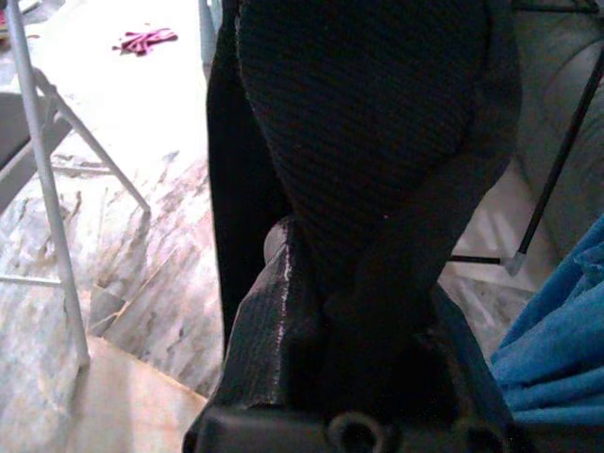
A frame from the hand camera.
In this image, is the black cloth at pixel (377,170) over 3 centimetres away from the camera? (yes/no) yes
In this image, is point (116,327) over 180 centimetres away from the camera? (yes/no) no
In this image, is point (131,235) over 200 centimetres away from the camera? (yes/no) no
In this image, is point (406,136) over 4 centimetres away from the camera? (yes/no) yes
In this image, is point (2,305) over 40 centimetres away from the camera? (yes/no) yes
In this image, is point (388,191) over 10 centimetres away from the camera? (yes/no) no
